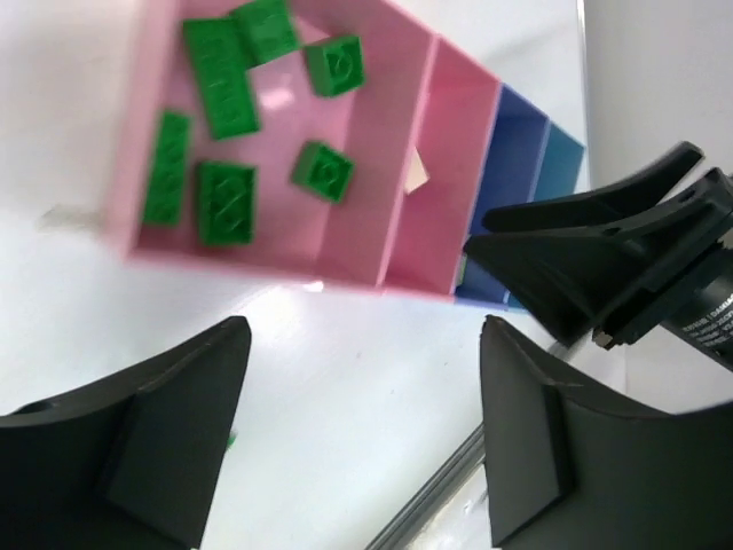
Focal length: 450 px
Q: Counting pixel columns from the left edge, does the green brick @ column 212, row 39 sit in a higher-numbered column than the dark green lego @ column 324, row 171?
A: no
Q: Suppose the green brick @ column 212, row 39 and the dark green lego @ column 324, row 171 swapped spots. In the image, which side of the dark green lego @ column 324, row 171 would the green brick @ column 212, row 39 then be on: left or right?
A: right
